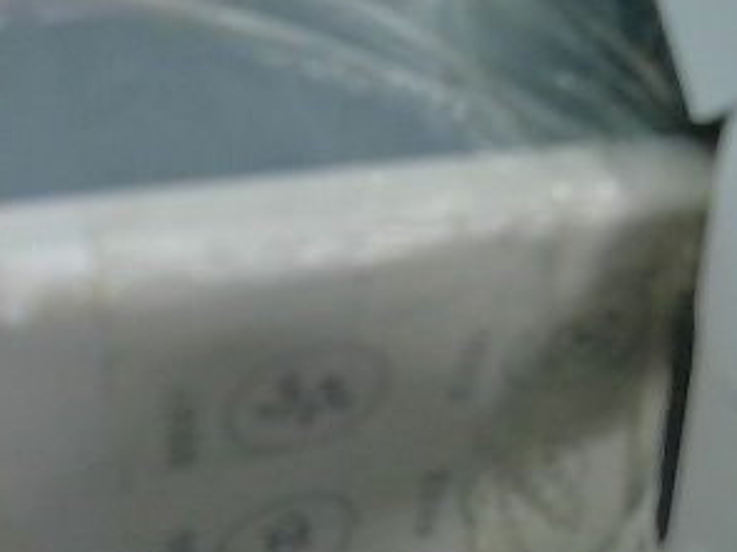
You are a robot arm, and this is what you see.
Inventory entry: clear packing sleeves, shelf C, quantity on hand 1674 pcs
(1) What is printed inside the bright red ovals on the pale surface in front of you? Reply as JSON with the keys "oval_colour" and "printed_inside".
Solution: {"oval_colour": "dark grey, not bright red", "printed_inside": "dark marks too blurry to read"}
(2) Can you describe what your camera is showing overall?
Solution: The view is very blurry and close up. A pale, whitish-grey surface with faint dark markings fills the lower part, with a shiny edge running across it and a blue-grey area with light curved streaks above. Smooth pale grey parts, probably of my gripper, show along the right side.
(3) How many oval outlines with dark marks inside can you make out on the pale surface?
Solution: I can make out two oval outlines.
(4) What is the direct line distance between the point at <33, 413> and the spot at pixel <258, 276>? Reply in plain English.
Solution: 1.8 inches or so.
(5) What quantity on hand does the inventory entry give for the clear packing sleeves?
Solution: 1674 pcs
